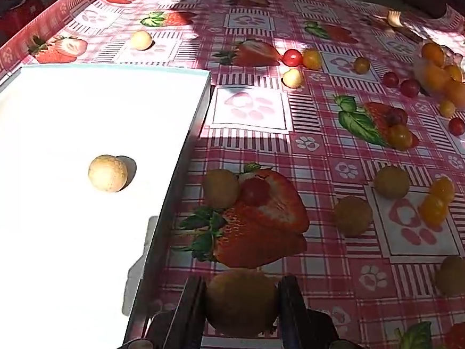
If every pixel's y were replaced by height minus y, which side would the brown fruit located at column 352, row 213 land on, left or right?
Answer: right
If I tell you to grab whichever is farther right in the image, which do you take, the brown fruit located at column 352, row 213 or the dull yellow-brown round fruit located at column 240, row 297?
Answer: the brown fruit
